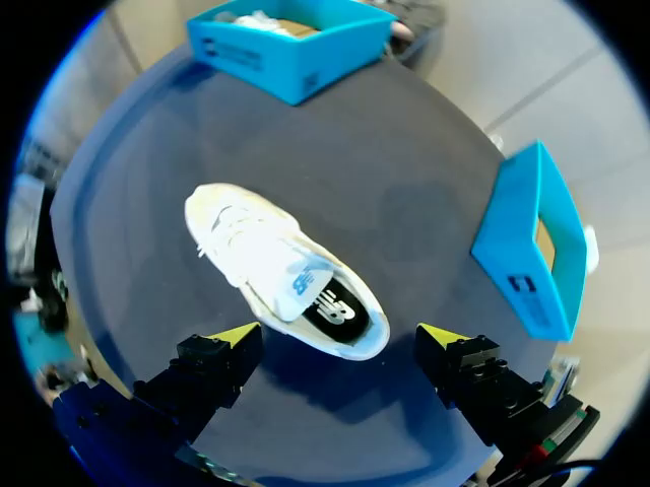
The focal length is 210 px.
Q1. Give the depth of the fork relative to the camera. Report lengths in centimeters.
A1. Not in frame.

Q2. Give a pixel on the shoe, and its distance along the optical axis in centimeters.
A2. (x=275, y=268), 18.5cm

Q3. Say the depth of the point at (x=450, y=331). Report lengths in centimeters.
A3. Approx. 31.7cm.

